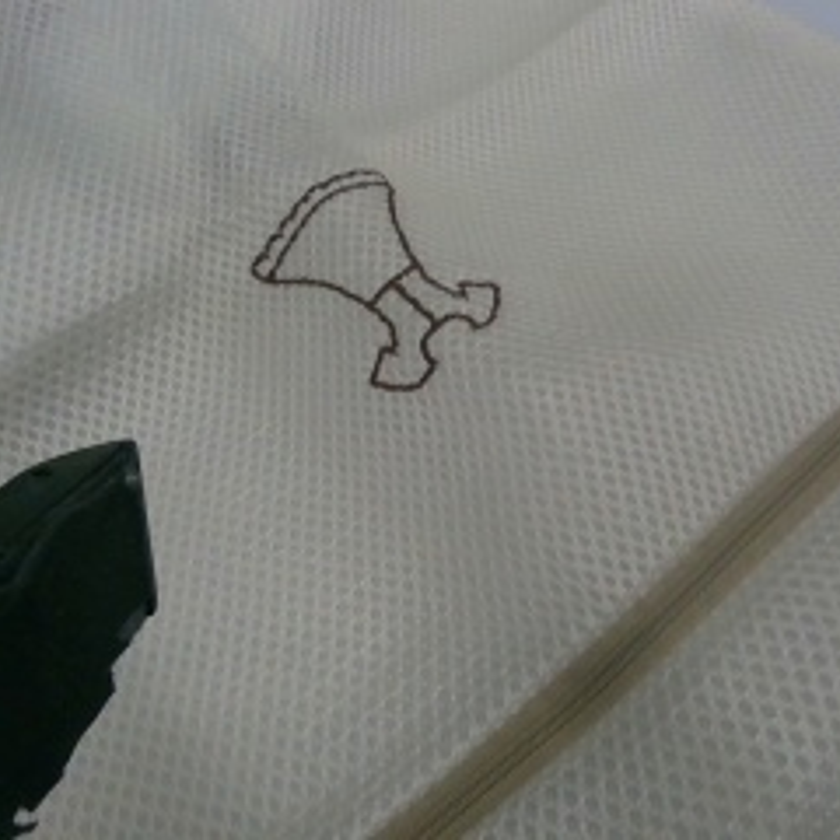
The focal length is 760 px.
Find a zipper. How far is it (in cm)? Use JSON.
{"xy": [656, 621], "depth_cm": 16.0}
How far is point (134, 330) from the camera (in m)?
0.214
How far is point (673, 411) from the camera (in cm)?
18.5
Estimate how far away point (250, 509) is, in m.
0.191
